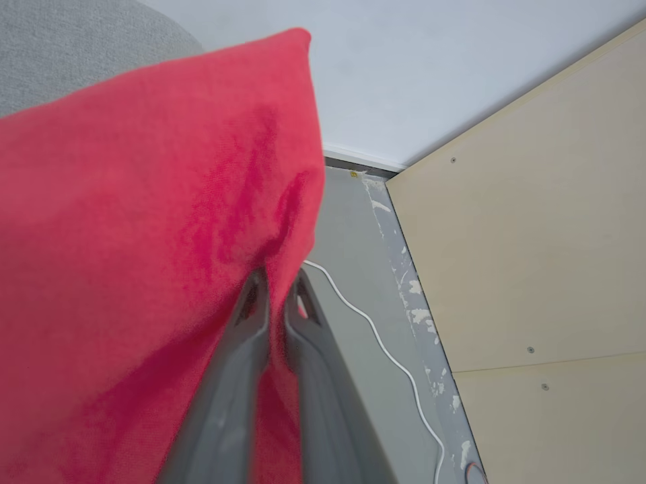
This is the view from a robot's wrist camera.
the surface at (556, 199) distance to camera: 77.1 cm
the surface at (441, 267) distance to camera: 96.7 cm
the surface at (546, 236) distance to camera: 78.4 cm
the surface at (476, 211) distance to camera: 89.7 cm
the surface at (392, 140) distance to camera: 90.2 cm
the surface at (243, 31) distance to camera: 49.7 cm
